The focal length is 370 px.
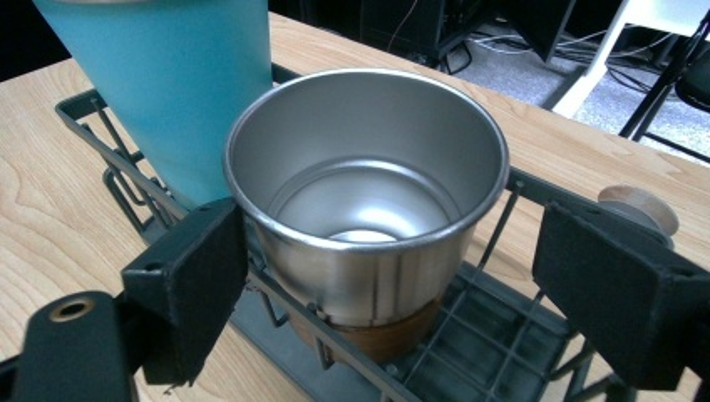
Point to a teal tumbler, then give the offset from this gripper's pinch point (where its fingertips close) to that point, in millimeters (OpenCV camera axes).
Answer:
(168,82), offset (-74, -47, 14)

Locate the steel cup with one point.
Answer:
(369, 208)

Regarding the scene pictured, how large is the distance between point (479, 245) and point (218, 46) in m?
0.19

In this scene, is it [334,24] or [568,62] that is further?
[568,62]

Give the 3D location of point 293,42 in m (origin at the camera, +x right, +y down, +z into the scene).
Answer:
(-0.073, -0.191, 0.438)

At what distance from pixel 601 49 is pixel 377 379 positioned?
1.75 meters

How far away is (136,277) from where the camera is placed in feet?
0.20

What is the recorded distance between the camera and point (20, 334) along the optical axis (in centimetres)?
19.7

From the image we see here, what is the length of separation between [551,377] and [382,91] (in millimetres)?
129

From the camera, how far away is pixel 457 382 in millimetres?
147

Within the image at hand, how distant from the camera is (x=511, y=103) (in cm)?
34.8

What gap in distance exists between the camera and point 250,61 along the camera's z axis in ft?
0.47

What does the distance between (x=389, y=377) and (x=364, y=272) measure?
31 millimetres

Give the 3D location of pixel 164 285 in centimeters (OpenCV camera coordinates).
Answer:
(-3.2, 1.4, 6.0)

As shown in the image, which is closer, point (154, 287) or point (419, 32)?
point (154, 287)

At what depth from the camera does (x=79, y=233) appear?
242 millimetres

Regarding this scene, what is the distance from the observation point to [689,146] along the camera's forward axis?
121.6 cm

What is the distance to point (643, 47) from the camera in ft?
4.92

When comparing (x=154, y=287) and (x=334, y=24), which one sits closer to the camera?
(x=154, y=287)
